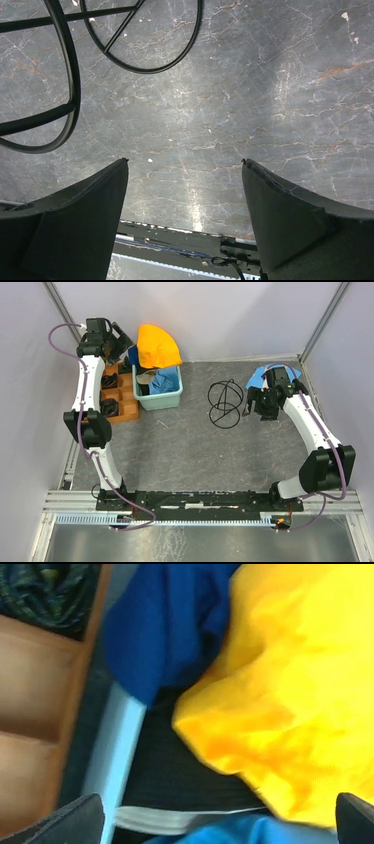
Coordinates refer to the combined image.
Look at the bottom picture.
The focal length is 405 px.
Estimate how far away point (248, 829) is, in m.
0.302
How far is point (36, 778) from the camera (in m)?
0.357
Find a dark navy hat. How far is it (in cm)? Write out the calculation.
Location: (165, 616)
Edges: (127, 585), (219, 646)
Size in pixels = sqrt((219 - 127)**2 + (646 - 585)**2) = 110 px
Physical size ~ 6.7 cm
Depth = focal length * physical size / size in pixels = 405 * 6.7 / 110 = 24.7 cm
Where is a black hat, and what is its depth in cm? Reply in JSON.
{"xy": [176, 775], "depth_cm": 27.7}
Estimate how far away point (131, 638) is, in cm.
24.4
